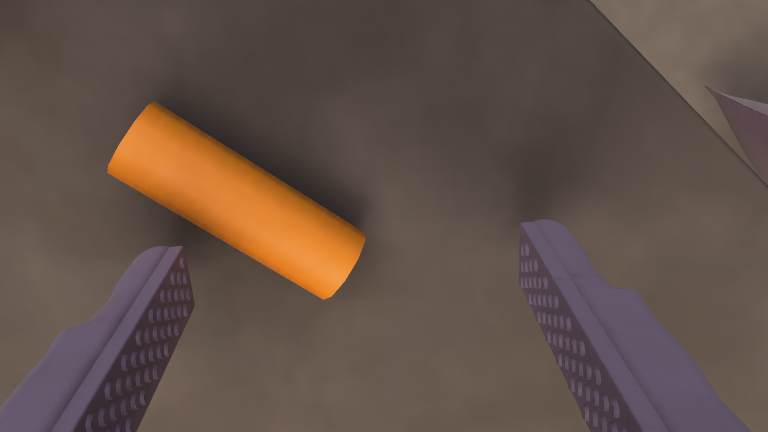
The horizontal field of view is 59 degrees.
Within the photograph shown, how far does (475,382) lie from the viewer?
0.200m

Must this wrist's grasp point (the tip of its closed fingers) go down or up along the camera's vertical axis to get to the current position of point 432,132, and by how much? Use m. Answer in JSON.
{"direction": "up", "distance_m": 0.033}

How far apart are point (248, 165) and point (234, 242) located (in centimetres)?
1.9

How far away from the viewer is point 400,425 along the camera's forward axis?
0.672 feet

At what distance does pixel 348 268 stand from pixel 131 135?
5.8 centimetres

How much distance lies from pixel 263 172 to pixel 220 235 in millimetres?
18

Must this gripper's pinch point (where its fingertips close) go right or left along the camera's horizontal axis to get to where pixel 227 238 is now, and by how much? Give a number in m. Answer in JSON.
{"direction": "left", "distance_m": 0.030}

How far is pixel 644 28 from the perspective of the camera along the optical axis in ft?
3.053

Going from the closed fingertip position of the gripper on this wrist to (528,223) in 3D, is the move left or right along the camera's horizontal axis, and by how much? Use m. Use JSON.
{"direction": "right", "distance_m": 0.042}

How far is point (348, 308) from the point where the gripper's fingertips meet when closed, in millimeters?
26

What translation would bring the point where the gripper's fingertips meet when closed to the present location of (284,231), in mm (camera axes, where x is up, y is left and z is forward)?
(8, 16, -8)

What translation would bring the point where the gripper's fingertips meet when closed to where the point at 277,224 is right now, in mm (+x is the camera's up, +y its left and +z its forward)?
(10, 18, -8)

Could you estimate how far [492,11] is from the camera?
0.162m

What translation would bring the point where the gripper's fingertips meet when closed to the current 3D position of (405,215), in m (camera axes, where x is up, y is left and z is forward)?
(0.012, -0.013, 0.012)

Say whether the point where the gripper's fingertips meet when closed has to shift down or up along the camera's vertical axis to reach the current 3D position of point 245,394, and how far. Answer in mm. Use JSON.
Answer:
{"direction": "down", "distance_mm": 40}

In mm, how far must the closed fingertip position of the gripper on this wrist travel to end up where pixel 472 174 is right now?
39

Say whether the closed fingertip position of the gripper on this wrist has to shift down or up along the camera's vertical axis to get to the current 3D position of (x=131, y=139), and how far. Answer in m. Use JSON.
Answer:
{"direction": "up", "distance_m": 0.029}

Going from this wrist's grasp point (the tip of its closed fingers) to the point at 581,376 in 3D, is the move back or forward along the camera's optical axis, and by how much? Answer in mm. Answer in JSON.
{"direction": "back", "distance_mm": 48}

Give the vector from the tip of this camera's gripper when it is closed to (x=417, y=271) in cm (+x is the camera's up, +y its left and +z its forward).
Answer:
(-0.3, -1.6, 1.8)

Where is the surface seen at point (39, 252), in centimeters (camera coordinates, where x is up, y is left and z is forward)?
(-1.0, 9.1, 18.0)
